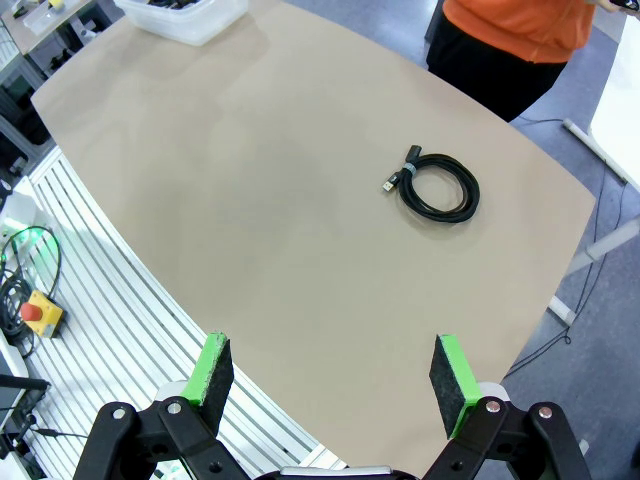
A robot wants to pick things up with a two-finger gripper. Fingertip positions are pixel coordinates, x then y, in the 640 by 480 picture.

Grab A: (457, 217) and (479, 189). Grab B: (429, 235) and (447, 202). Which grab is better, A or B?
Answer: B

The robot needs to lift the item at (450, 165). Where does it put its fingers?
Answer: [[396, 165], [420, 179]]

